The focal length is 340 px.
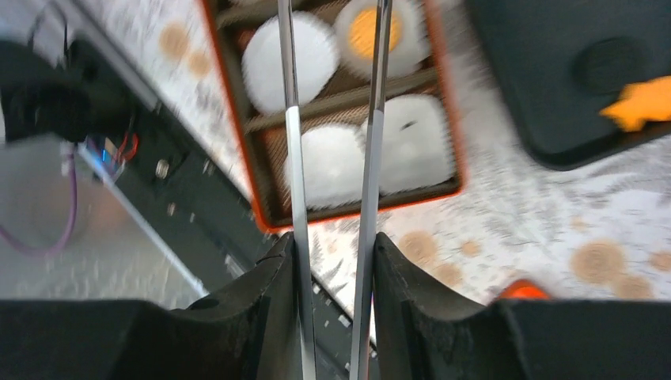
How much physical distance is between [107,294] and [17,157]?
0.222 m

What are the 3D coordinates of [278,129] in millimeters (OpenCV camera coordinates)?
(-64, -69, 367)

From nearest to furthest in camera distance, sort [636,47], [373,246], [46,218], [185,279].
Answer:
[373,246]
[636,47]
[185,279]
[46,218]

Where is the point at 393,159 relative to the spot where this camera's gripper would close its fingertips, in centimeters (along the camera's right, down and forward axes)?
(5.7, -5.3, 20.0)

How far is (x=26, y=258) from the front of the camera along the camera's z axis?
488 millimetres

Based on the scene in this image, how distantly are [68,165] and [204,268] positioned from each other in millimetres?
227

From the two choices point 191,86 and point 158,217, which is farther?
point 158,217

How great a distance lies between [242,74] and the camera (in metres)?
0.352

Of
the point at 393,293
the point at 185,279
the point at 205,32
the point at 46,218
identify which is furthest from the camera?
the point at 46,218

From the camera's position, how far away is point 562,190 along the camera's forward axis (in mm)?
326

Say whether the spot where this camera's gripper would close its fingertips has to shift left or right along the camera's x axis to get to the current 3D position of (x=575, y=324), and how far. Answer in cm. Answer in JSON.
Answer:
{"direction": "right", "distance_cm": 2.3}

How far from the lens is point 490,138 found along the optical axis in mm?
333

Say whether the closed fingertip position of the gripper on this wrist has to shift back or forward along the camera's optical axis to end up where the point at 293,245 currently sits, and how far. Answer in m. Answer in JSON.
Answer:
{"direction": "back", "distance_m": 0.029}

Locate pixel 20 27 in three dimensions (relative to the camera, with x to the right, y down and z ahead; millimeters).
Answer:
(-401, -210, 428)

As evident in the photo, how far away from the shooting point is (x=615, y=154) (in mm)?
291

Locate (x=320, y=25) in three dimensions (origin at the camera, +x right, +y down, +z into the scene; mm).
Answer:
(-19, -166, 337)

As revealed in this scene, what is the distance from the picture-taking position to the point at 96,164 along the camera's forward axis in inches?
17.18

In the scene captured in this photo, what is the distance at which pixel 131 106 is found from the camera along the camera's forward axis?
1.307 feet

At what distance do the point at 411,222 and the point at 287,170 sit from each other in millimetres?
144

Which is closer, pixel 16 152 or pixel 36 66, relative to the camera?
pixel 36 66

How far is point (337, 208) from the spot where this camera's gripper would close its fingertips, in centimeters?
19.0

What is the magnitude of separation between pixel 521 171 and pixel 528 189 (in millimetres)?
19

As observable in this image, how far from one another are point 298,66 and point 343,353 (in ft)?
1.071

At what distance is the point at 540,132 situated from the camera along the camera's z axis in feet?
1.056

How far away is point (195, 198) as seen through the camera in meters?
0.412

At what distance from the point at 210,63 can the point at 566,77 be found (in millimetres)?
361

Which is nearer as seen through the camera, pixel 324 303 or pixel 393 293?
pixel 393 293
